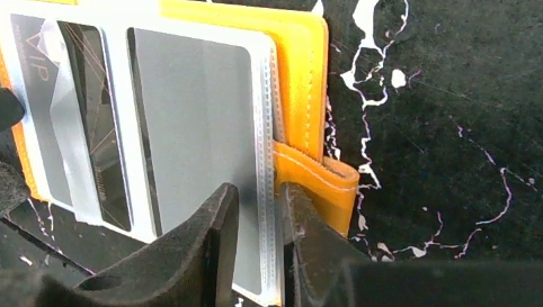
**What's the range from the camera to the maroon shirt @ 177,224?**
I can't spot any maroon shirt.

**Please tell me the depth of the orange card holder @ 303,77 as seen from the camera.**
Relative to the camera, the orange card holder @ 303,77 sits at a depth of 5.3 inches.

**Find the depth of the point at 246,83.**
Seen from the camera, the point at 246,83 lies at a depth of 5.5 inches.

**Find a grey card and give the pixel.**
197,110

**Is the point at 206,115 less than 15 inches away from where the picture was taken?**
yep

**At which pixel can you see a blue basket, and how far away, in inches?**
I don't see a blue basket.

